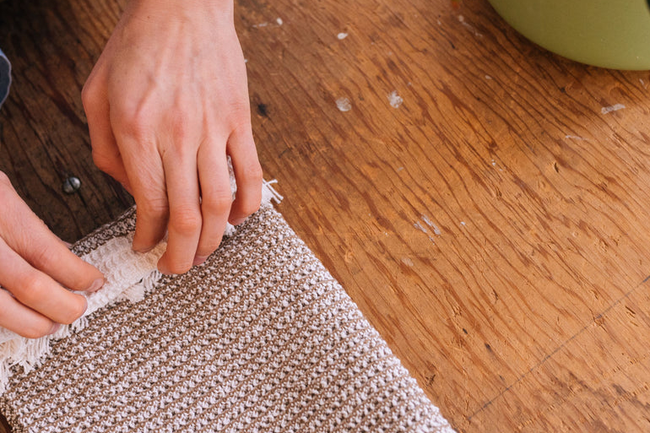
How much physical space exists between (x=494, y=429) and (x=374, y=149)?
218mm

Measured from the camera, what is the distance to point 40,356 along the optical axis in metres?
0.44

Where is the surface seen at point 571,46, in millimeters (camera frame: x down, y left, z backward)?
(-129, -185, -500)

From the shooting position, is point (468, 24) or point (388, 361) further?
point (468, 24)

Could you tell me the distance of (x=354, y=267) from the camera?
1.60ft

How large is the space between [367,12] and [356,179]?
0.53ft

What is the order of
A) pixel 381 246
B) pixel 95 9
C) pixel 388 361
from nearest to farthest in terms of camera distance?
pixel 388 361
pixel 381 246
pixel 95 9

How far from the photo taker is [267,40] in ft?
1.87

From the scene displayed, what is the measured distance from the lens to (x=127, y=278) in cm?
44

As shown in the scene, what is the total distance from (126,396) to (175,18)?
25 cm

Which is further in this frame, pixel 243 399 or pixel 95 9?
pixel 95 9

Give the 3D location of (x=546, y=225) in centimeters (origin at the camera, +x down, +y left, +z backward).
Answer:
(1, -16, -49)

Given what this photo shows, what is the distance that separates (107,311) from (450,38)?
35 centimetres

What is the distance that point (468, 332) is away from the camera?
0.46 metres

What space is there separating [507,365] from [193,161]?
0.81 feet

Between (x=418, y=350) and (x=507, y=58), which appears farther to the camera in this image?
(x=507, y=58)

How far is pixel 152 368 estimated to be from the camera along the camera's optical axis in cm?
43

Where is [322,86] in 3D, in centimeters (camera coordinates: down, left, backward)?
(-11, 0, -55)

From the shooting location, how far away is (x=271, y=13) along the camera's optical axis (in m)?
0.58

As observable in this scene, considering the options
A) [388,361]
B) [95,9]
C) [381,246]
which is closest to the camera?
[388,361]

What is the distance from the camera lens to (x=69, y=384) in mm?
434

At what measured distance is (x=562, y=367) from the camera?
1.47 ft

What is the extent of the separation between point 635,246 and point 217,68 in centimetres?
32
